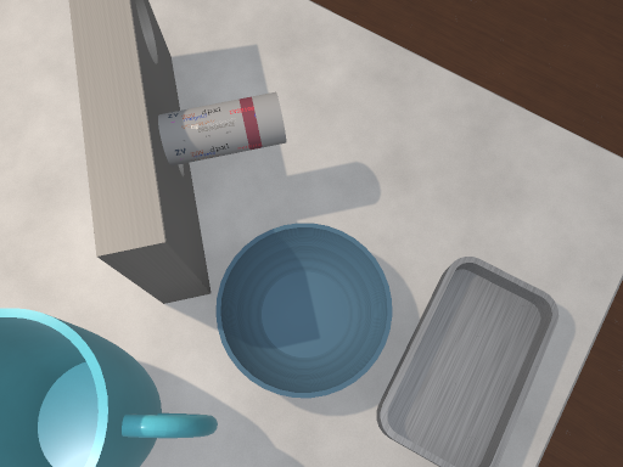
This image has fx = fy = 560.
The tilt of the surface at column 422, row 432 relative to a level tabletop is 0°.
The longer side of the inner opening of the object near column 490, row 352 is 116 millimeters.
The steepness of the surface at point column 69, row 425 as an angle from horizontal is 0°.
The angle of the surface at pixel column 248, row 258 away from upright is 29°.
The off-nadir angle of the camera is 18°.
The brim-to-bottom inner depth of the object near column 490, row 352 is 18 millimeters.
